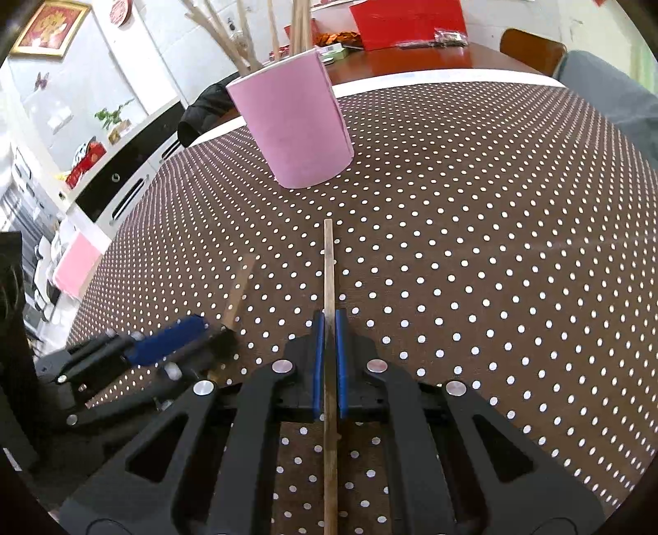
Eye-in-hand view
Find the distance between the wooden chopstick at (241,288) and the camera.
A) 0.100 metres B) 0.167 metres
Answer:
B)
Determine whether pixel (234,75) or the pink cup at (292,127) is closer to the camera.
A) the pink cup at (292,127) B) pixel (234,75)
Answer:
A)
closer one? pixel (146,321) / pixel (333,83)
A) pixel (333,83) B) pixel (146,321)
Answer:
B)
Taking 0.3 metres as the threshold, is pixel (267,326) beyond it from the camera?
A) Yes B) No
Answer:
B)
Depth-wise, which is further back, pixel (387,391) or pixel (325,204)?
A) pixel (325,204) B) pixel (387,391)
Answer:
A)
